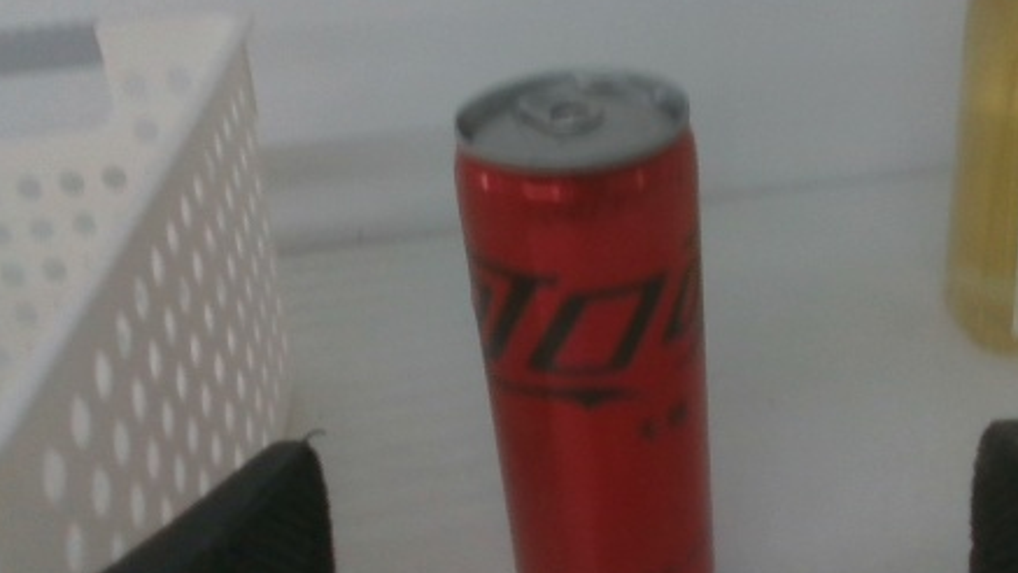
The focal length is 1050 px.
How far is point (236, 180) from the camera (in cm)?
31.4
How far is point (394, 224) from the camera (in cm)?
53.5
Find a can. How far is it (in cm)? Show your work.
Location: (583, 357)
Endpoints: (486, 366), (704, 357)
Apparent size = sqrt((704 - 486)^2 + (366 - 357)^2) = 218 px
Physical size ≈ 5.2 cm
Depth = focal length * physical size / apparent size = 1050 * 5.2 / 218 = 25.0 cm
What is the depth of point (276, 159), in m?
0.510
